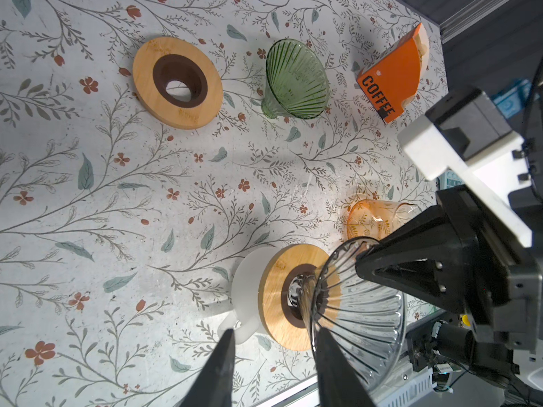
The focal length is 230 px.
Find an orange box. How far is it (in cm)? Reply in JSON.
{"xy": [387, 81], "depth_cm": 44.3}
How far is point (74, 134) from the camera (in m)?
0.242
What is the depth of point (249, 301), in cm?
24.4
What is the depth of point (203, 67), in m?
0.291
